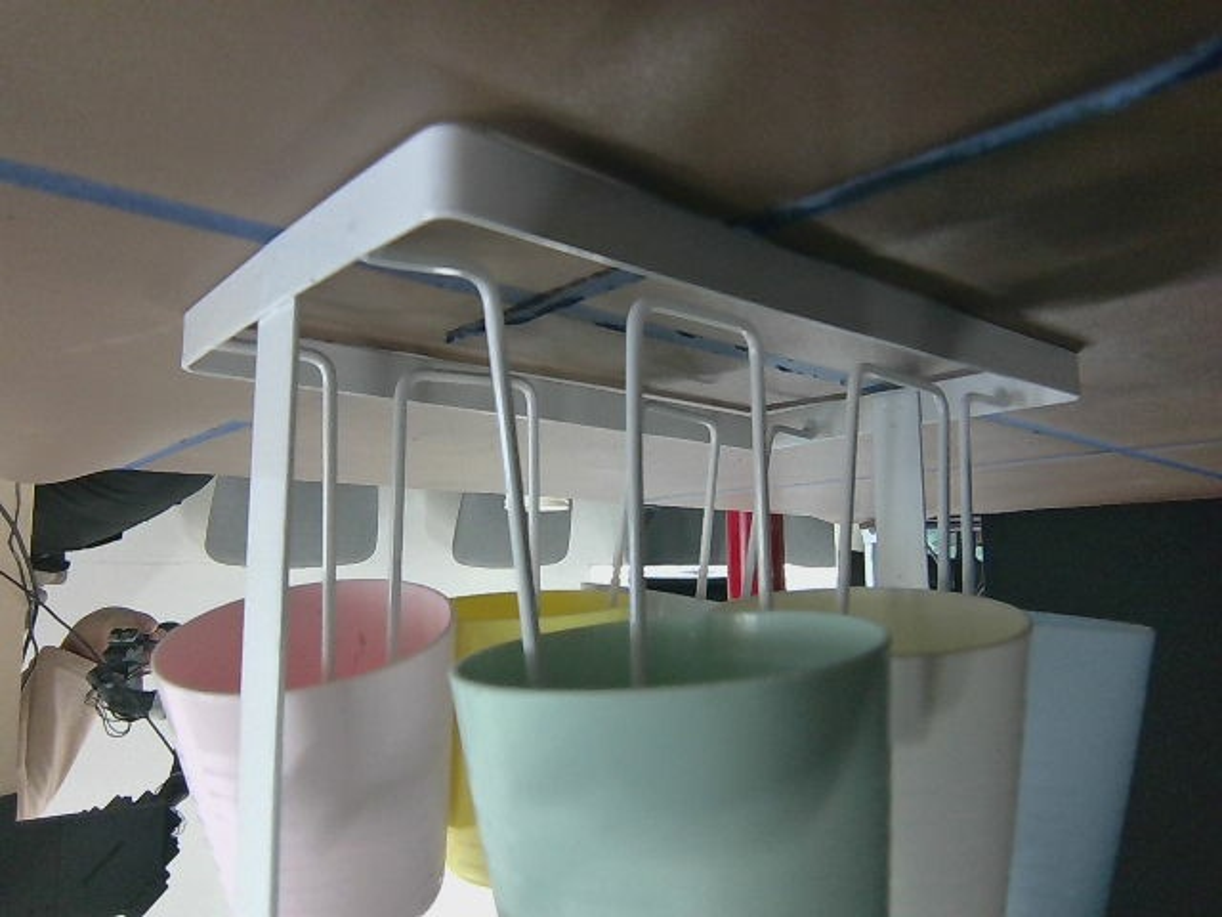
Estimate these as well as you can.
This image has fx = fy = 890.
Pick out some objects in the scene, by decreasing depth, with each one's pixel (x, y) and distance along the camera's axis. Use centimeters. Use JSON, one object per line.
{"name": "pink cup", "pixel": [365, 755], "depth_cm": 21.2}
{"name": "white metal cup rack", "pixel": [365, 277], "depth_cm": 20.0}
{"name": "light blue cup", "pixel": [749, 772], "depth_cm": 12.0}

